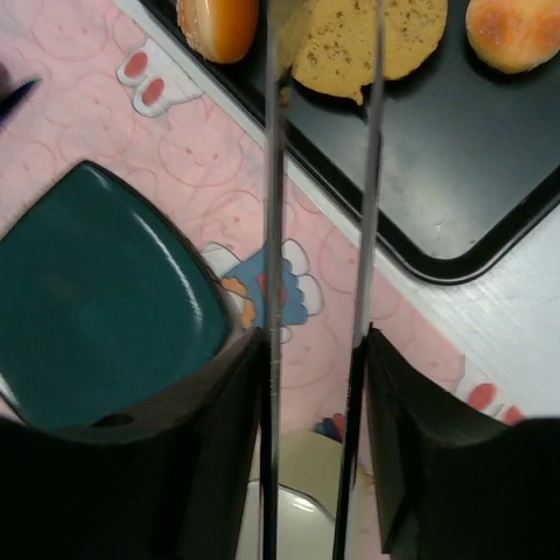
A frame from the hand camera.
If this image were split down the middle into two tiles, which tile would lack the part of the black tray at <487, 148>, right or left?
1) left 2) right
1
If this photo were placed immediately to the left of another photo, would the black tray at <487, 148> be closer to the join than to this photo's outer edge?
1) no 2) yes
2
